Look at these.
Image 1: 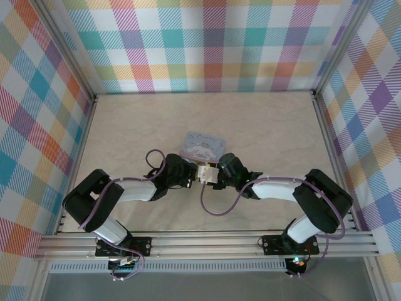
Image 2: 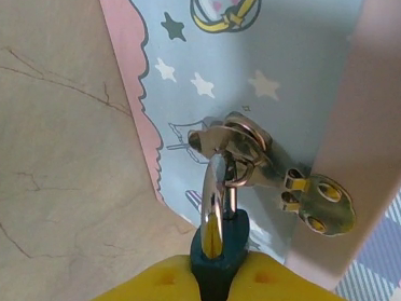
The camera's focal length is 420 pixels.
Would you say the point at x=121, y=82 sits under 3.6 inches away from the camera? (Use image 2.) no
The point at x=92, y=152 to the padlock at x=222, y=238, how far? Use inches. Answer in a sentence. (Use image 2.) The point at x=92, y=152 and the padlock at x=222, y=238 sit about 2 inches from each other.
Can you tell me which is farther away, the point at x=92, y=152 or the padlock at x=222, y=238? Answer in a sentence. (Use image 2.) In terms of distance to the camera, between the point at x=92, y=152 and the padlock at x=222, y=238 the larger belongs to the point at x=92, y=152.
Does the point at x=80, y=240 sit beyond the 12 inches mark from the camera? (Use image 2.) no
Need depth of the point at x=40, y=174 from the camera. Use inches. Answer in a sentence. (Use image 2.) The distance from the camera to the point at x=40, y=174 is 4 inches.
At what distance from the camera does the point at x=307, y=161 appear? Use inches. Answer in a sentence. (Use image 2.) The depth at the point at x=307, y=161 is 3 inches.
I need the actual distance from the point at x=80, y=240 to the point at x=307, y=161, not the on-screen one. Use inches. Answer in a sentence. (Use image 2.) The distance from the point at x=80, y=240 to the point at x=307, y=161 is 4 inches.
